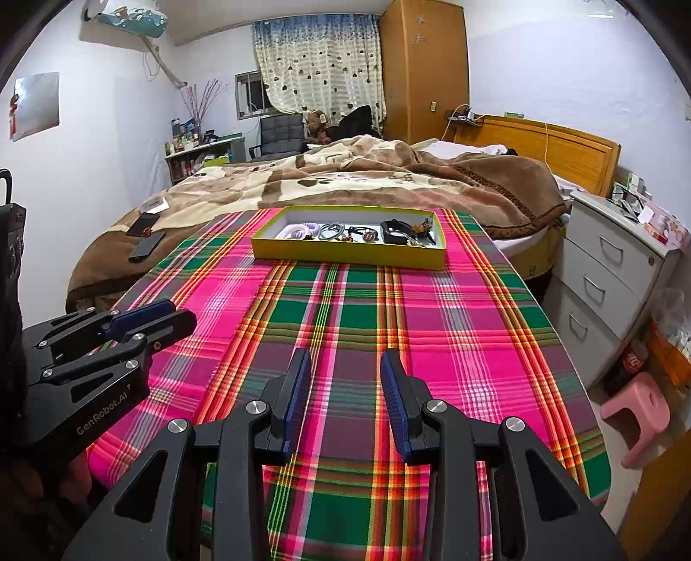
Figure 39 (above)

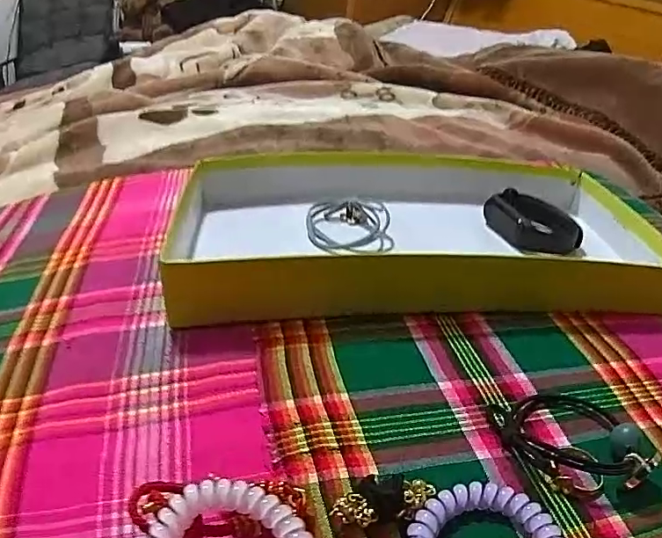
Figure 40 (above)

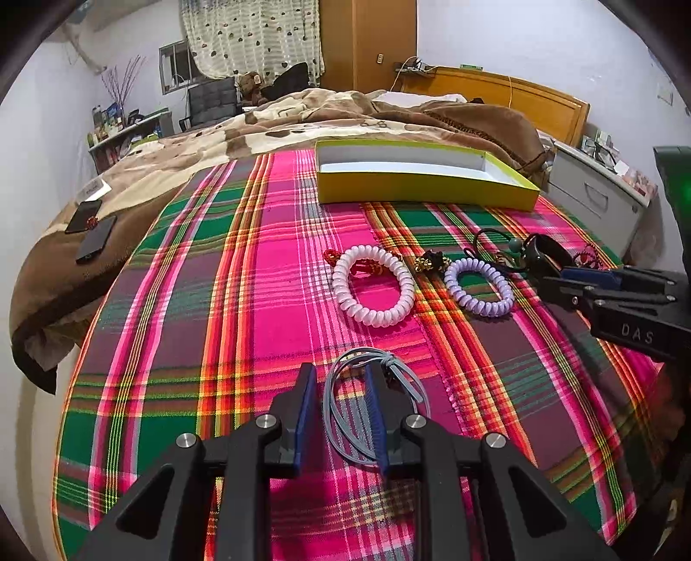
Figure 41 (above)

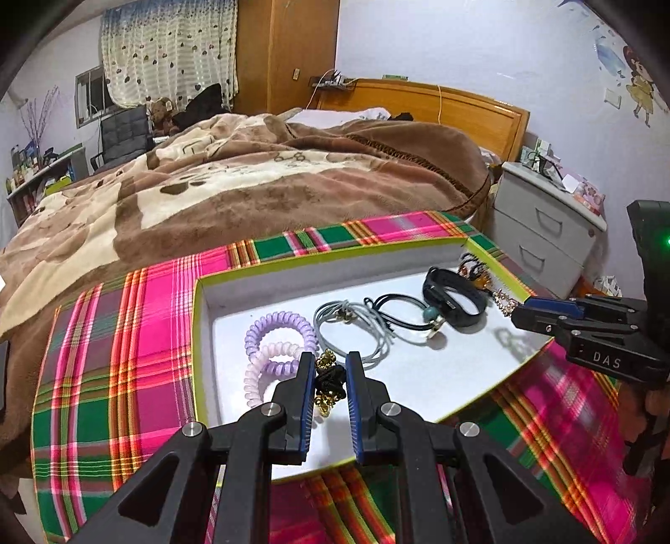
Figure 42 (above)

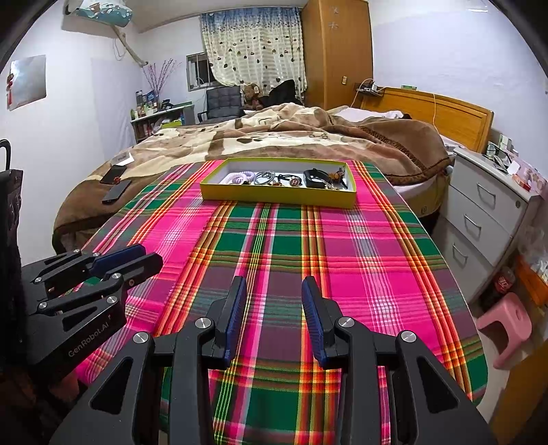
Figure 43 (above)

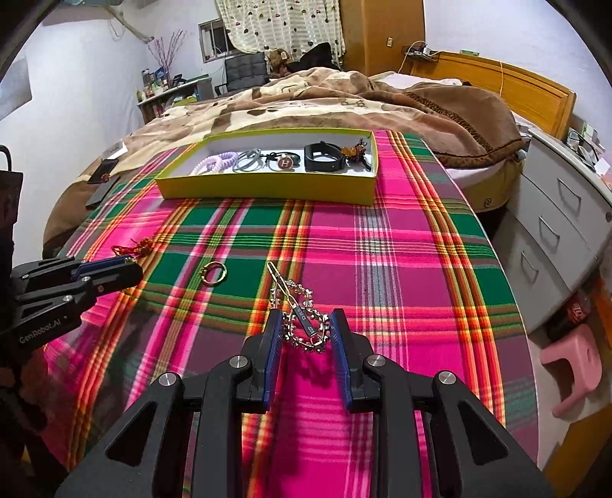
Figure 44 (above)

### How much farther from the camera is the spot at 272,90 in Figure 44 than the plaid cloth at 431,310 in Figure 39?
0.795m

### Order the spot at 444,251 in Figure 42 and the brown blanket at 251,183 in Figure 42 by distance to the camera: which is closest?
The spot at 444,251 in Figure 42

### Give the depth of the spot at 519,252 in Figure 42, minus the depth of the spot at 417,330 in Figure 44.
0.554m

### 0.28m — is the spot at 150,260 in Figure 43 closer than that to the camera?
Yes

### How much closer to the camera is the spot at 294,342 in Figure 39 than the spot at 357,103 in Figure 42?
1.109m

